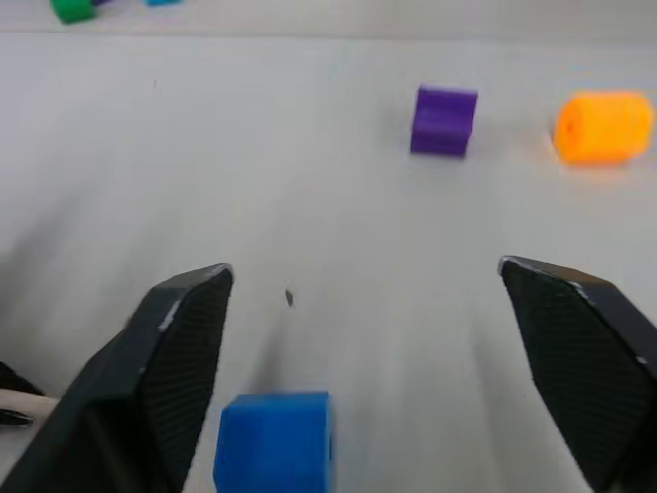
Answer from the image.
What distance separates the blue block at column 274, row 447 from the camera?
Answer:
~4.2 in
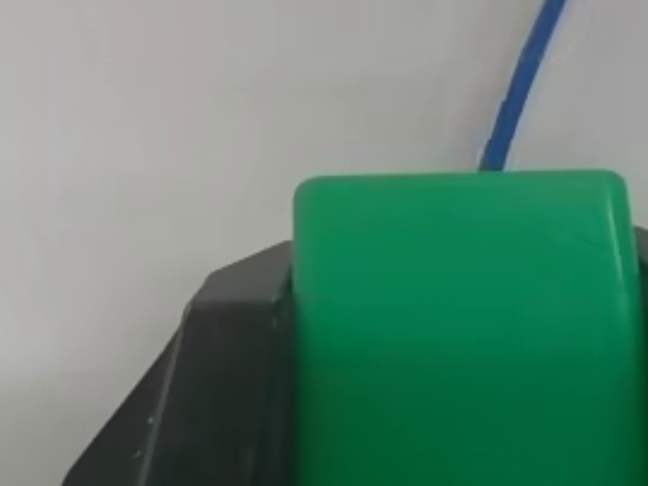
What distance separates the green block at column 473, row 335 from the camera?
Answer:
~2.9 in
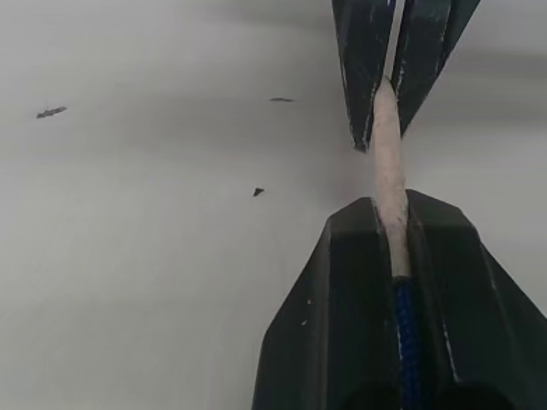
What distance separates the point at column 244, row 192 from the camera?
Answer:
~5.2 in
